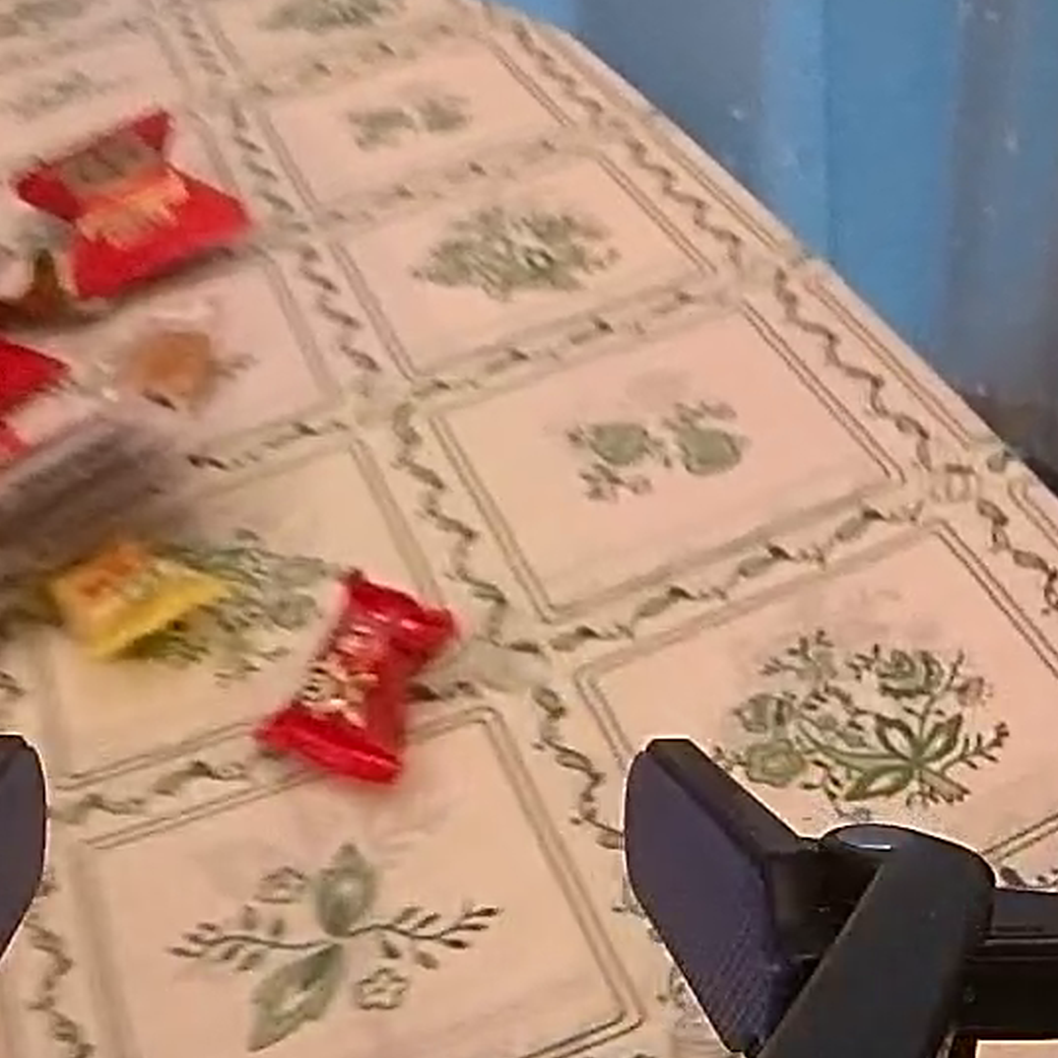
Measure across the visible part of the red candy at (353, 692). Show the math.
True span ≈ 3.7 cm
Endpoints: (323, 768), (396, 589)
Apparent span = √((396 − 323)² + (768 − 589)²) = 193 px
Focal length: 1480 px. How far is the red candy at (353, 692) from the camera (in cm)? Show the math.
Depth = focal length × true span ÷ apparent span = 1480 × 3.7 ÷ 193 = 28.4 cm
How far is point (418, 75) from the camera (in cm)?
48.6
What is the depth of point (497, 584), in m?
0.305
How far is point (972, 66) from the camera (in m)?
1.038
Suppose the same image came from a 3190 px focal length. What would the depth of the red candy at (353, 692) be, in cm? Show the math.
Depth = focal length × true span ÷ apparent span = 3190 × 3.7 ÷ 193 = 61.2 cm
